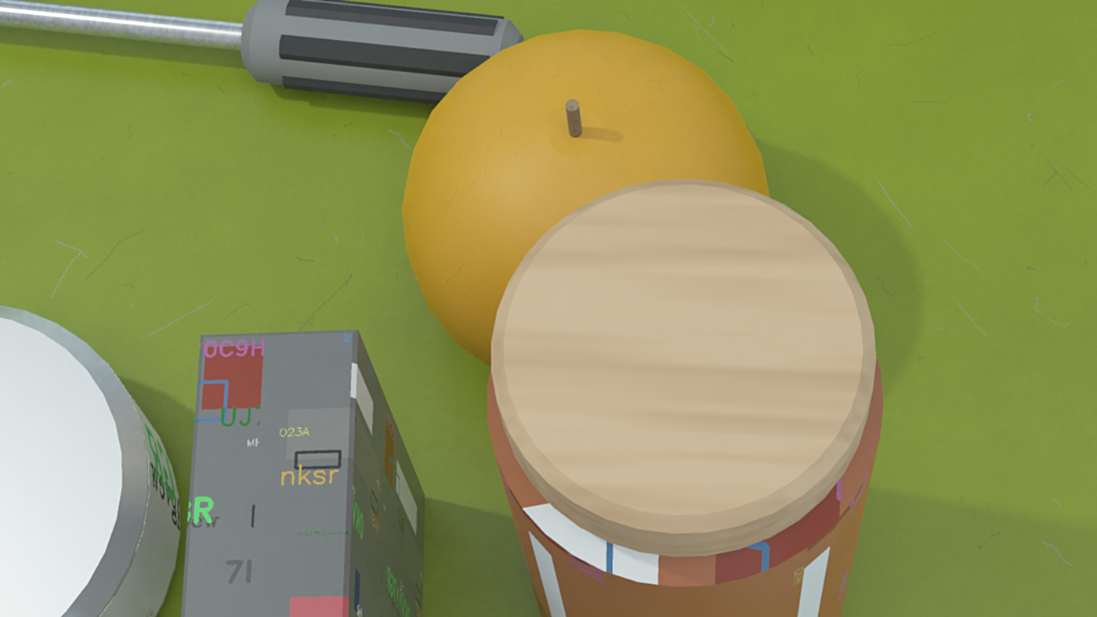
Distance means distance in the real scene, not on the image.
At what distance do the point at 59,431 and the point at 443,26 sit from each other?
0.12 m

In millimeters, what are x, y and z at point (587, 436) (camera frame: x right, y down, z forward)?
(5, 18, 286)

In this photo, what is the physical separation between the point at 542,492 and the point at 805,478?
0.04 m

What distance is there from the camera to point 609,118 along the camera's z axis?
381 millimetres

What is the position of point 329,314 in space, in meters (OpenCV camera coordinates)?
(-0.048, 0.001, 0.443)

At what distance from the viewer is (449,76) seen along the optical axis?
0.45 meters

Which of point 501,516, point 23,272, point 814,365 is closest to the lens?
point 814,365

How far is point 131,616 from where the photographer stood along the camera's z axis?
40.1 cm

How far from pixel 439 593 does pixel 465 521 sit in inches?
0.63

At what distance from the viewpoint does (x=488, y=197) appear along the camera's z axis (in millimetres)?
380

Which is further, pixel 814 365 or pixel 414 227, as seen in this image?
pixel 414 227

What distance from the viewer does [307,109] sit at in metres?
0.47

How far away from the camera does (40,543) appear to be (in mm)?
389

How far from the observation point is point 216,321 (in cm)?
44.5

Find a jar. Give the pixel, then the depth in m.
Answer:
(686,408), 0.287 m

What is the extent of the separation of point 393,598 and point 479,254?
0.07 meters

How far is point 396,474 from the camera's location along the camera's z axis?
383 millimetres

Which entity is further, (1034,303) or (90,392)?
(1034,303)
